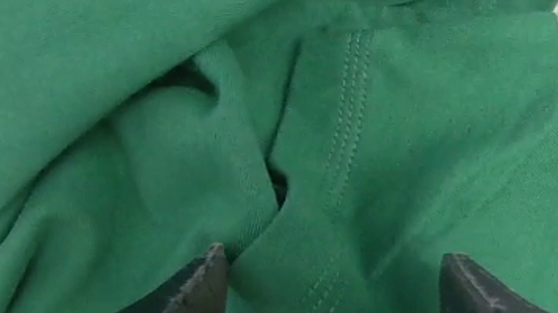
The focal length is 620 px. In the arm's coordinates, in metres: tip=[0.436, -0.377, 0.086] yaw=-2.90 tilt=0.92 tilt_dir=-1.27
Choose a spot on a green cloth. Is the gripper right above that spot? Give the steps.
Green cloth: at (165, 16)
Going straight down, the gripper lands at: (346, 251)
Error right in the image ~ -0.039 m
Error up in the image ~ 0.057 m
Image right, in the arm's axes = (cos(yaw), sin(yaw)) = (cos(-2.90), sin(-2.90)) = (-0.971, -0.239)
Image up, in the arm's axes = (-sin(yaw), cos(yaw)) = (0.239, -0.971)
Move = error right * image right + error up * image up = -0.039 * (-0.971, -0.239) + 0.057 * (0.239, -0.971) = (0.051, -0.046) m
Goal = tip + move = (0.436, -0.377) + (0.051, -0.046) = (0.487, -0.423) m
Length of the move = sqrt(0.051**2 + (-0.046)**2) = 0.069 m
Lined up (within 0.02 m)? 0.069 >= 0.02, so no
